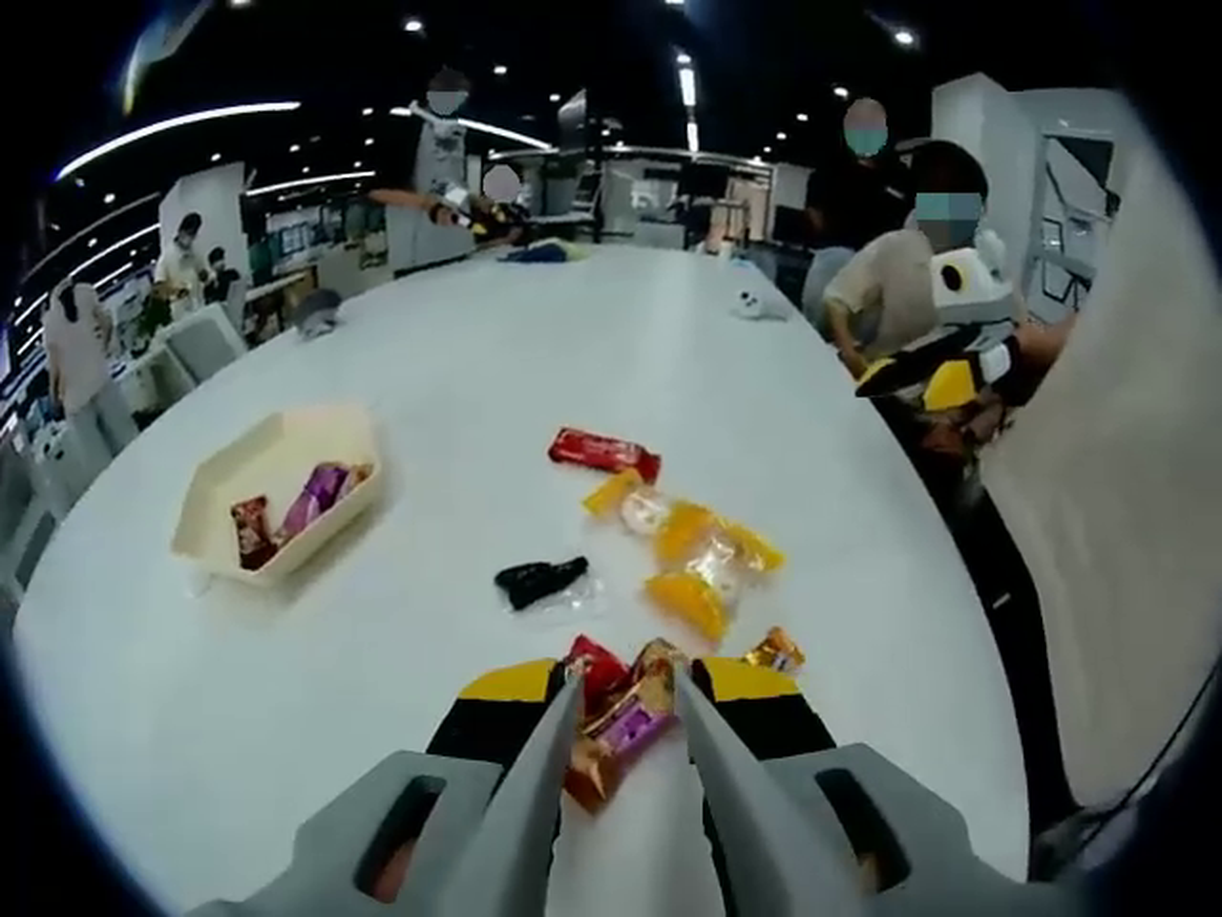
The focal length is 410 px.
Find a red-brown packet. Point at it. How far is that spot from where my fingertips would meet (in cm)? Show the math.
Where the fingertips would meet: pixel (612, 627), depth ≈ 12.4 cm
Red-brown packet: pixel (575, 447), depth ≈ 30.5 cm
Ahead = object depth - fingertip depth = 30.5 - 12.4 = 18.1 cm
Right of the fingertips ≈ -3.2 cm
Down from the fingertips ≈ -6.8 cm
Total distance = √(ahead² + right² + down²) = √(18.1² + (-3.2)² + (-6.8)²) = 19.6 cm
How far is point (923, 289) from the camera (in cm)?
72.6
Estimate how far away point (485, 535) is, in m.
0.24
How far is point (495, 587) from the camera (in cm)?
21.4
